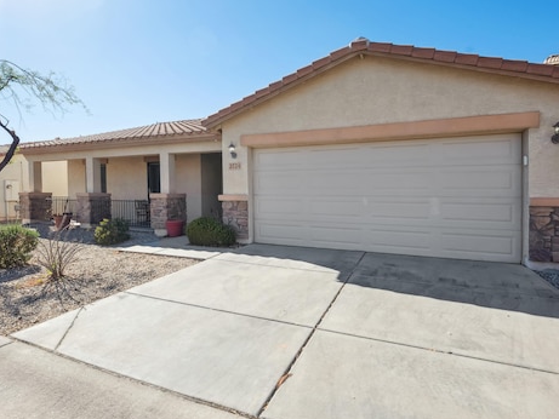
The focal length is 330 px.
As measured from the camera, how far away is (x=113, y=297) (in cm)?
525

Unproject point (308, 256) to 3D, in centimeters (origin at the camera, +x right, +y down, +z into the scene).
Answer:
(65, 106, 765)

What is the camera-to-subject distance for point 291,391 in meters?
2.89

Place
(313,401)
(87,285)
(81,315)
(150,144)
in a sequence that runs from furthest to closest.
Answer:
(150,144) > (87,285) > (81,315) > (313,401)

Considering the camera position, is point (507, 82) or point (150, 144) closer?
point (507, 82)

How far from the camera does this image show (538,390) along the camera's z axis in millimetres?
2922

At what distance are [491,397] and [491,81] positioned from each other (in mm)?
6051

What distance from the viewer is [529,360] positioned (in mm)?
3408

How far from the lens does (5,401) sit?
278 centimetres

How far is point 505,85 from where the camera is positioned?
6.48 meters

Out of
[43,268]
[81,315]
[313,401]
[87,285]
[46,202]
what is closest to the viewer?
[313,401]

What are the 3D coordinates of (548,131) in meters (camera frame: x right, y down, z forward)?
(5.00, -1.47, 6.28)

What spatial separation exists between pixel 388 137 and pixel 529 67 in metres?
2.68

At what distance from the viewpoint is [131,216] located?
46.7ft

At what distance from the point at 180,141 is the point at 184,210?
8.16 ft

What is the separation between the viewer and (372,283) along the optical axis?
18.7 feet

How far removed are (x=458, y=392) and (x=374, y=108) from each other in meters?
5.97

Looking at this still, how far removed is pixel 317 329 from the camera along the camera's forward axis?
13.2 ft

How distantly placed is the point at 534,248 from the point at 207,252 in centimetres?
690

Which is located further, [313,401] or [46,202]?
[46,202]

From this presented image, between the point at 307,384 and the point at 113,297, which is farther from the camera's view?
the point at 113,297

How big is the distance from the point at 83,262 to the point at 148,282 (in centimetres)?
265

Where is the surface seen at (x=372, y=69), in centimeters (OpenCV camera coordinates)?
(208, -315, 735)
